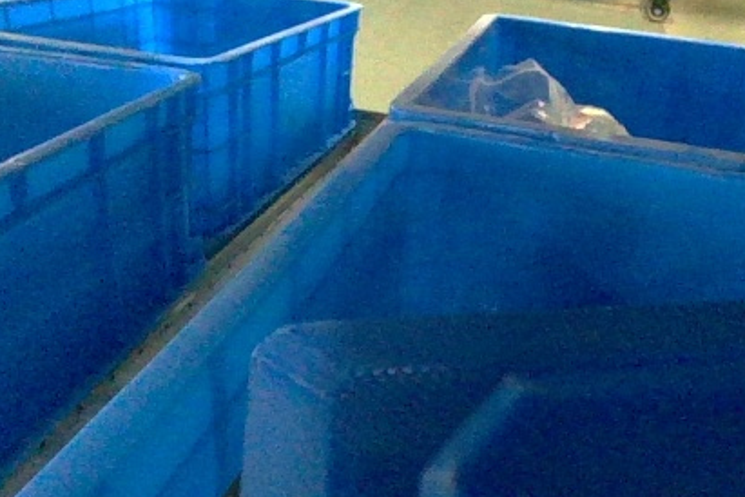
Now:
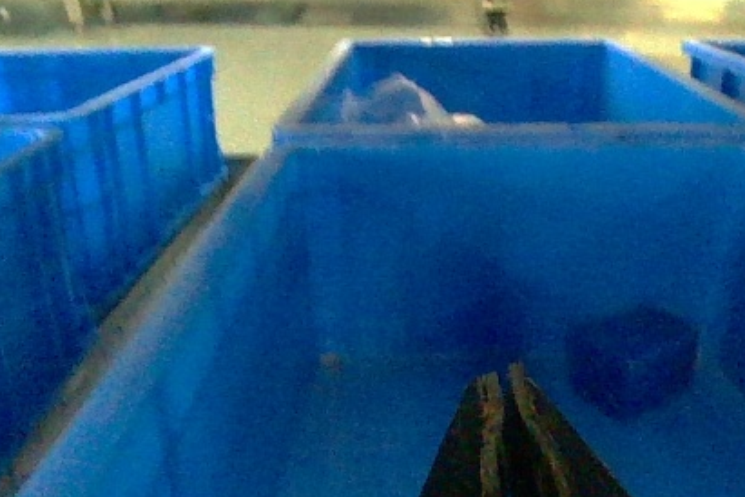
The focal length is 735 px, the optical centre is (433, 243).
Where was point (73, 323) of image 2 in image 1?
[186, 254]
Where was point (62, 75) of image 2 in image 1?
[221, 12]
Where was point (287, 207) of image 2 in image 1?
[390, 185]
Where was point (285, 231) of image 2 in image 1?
[384, 208]
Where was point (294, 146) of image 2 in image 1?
[408, 126]
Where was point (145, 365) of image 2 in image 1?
[212, 333]
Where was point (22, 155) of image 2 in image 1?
[162, 95]
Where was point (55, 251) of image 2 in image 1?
[179, 186]
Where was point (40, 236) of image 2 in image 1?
[167, 172]
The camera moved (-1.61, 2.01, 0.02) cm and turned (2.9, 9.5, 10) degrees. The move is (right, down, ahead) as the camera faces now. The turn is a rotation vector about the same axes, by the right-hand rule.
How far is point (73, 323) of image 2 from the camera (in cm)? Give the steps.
Match in image 1: (186, 254)
Lens distortion: small
With the camera's turn undone = (186, 254) rotated by (-2.9, -9.5, -10) degrees = (50, 351)
Disparity in y = 351 - 323 = 28 px
Pixels from centre = 351 - 243 = 108 px
Depth = (focal length * move down - pixels from centre * move ahead) / disparity = (735 * 2.01 - 108 * 0.02) / 28 = (1477.35 - 2.16) / 28 = 1475.19 / 28 = 52.7 cm
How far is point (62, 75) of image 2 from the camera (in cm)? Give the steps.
Match in image 1: (221, 12)
Lens distortion: small
With the camera's turn undone = (221, 12) rotated by (-2.9, -9.5, -10) degrees = (49, 91)
Disparity in y = 91 - 75 = 16 px
Pixels from centre = 91 - 243 = -152 px
Depth = (focal length * move down - pixels from centre * move ahead) / disparity = (735 * 2.01 - (-152) * 0.02) / 16 = (1477.35 - (-3.04)) / 16 = 1480.39 / 16 = 92.5 cm
